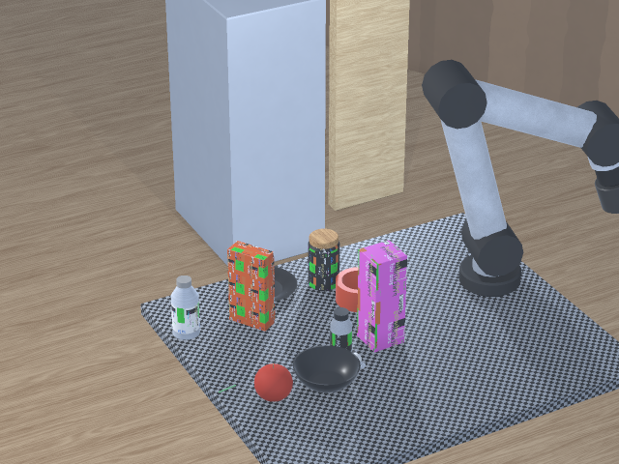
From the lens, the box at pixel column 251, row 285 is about 3.4 m away.
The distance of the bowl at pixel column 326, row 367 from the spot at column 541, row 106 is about 0.7 m.
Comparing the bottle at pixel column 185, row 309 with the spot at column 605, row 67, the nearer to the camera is the bottle at pixel column 185, row 309.
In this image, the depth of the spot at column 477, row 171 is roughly 3.4 m.
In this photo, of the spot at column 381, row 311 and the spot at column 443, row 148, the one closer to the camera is the spot at column 381, row 311.
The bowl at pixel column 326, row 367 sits 3.3 m from the camera.
